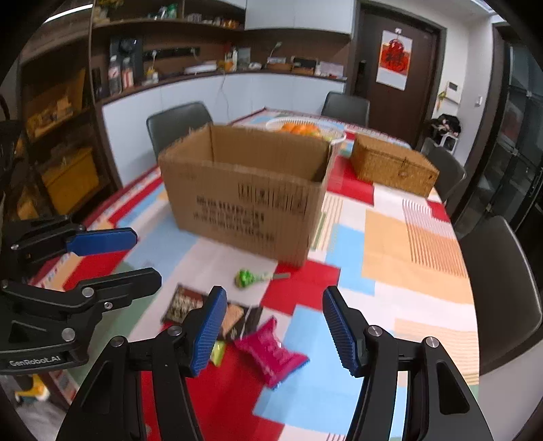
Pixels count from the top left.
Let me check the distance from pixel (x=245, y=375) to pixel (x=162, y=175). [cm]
28.7 cm
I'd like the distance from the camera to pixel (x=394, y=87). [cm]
156.1 cm
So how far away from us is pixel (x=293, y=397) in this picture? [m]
0.181 m
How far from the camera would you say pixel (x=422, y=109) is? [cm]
155.6 cm
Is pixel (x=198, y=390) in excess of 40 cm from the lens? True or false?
False
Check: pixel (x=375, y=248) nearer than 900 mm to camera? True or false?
True
